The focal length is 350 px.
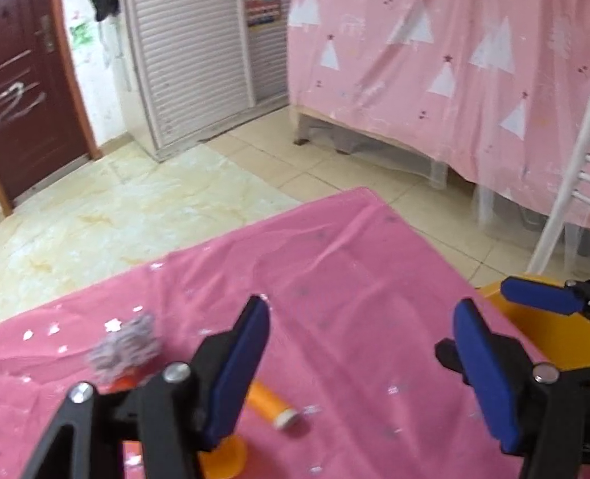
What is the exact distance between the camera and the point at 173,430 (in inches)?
2.49

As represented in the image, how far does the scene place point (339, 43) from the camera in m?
1.471

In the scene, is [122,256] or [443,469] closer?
[443,469]

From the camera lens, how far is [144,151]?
7.381 feet

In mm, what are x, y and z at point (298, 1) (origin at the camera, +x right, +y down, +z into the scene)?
(-35, -1215, 1512)

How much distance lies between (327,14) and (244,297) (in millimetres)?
1613

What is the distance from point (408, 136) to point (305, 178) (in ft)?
1.905

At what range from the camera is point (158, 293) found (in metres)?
0.308

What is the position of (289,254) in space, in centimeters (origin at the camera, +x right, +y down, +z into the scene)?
(-0.5, 1.4, 32.8)

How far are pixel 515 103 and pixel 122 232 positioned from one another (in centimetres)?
184.7

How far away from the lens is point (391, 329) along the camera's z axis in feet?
0.846

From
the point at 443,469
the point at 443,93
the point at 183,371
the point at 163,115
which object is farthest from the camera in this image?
the point at 163,115

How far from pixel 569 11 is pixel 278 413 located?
1.422m

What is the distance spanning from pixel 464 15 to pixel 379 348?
4.443 feet

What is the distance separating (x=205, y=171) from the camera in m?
1.948

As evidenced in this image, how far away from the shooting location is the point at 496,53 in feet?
3.324

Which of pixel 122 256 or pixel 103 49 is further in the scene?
pixel 103 49

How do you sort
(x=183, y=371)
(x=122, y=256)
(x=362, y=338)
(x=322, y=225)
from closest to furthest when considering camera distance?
1. (x=183, y=371)
2. (x=362, y=338)
3. (x=322, y=225)
4. (x=122, y=256)

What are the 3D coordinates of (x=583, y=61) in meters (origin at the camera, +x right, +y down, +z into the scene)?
(1.013, -0.649, 0.822)

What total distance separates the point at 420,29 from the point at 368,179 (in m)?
0.785

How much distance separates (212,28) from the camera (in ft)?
6.051

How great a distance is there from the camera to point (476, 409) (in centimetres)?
19.6
